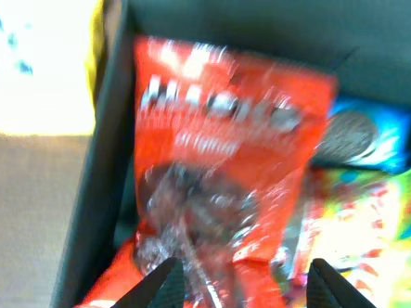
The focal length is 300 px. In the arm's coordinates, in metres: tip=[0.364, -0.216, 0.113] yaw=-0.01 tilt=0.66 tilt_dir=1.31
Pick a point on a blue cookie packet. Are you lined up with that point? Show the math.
Blue cookie packet: at (362, 139)
Spot straight below the gripper: (222, 258)
Offset right in the image ≈ 0.092 m
Offset up in the image ≈ 0.069 m
Image right, in the arm's axes = (cos(yaw), sin(yaw)) = (cos(-0.01), sin(-0.01)) = (1.000, -0.010)
Image up, in the arm's axes = (-sin(yaw), cos(yaw)) = (0.010, 1.000)
Move = offset right · image right + offset up · image up = 0.092 · (1.000, -0.010) + 0.069 · (0.010, 1.000) = (0.093, 0.068) m
Goal = tip + move = (0.364, -0.216) + (0.093, 0.068) = (0.457, -0.148) m
Length of the move = √(0.093² + 0.068²) = 0.115 m
Lined up (within 0.02 m)? 0.115 ≥ 0.02, so no
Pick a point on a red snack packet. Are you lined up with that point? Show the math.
Red snack packet: at (214, 158)
Spot straight below the gripper: (222, 258)
Offset right in the image ≈ -0.004 m
Offset up in the image ≈ 0.047 m
Image right, in the arm's axes = (cos(yaw), sin(yaw)) = (cos(-0.01), sin(-0.01)) = (1.000, -0.010)
Image up, in the arm's axes = (-sin(yaw), cos(yaw)) = (0.010, 1.000)
Move = offset right · image right + offset up · image up = -0.004 · (1.000, -0.010) + 0.047 · (0.010, 1.000) = (-0.004, 0.047) m
Goal = tip + move = (0.364, -0.216) + (-0.004, 0.047) = (0.360, -0.169) m
Length of the move = √((-0.004)² + 0.047²) = 0.047 m
Lined up (within 0.02 m)? 0.047 ≥ 0.02, so no
